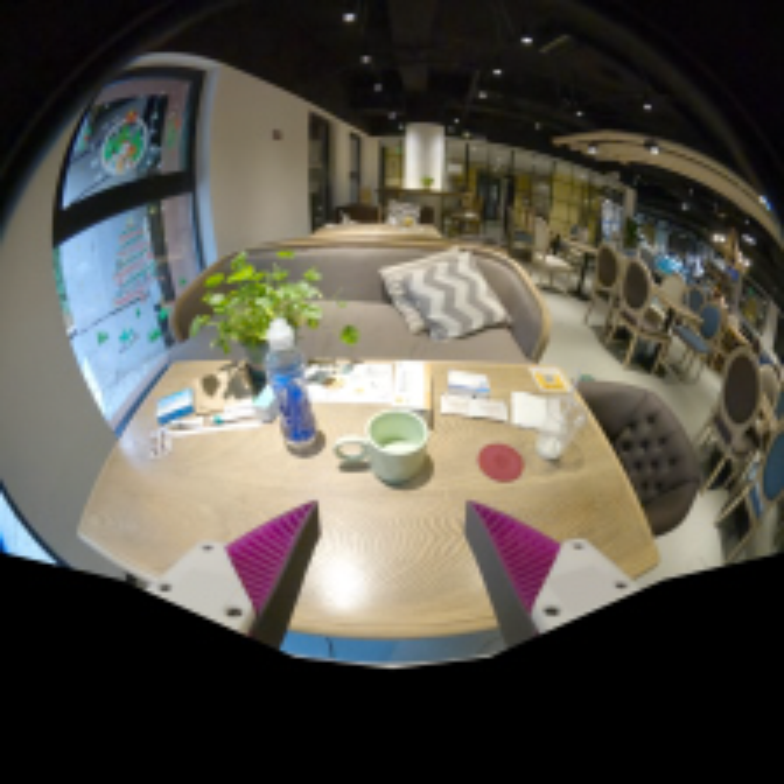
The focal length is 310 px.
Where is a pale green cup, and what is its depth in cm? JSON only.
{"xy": [397, 439], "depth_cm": 54.8}
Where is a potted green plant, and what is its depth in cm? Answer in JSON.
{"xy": [253, 302], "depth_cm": 60.1}
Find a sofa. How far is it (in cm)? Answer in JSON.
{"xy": [369, 316], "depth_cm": 146.9}
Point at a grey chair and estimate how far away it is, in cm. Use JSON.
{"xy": [645, 446], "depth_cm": 74.1}
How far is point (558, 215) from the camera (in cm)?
483.9
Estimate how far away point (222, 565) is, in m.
0.08
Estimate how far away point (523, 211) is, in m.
5.00
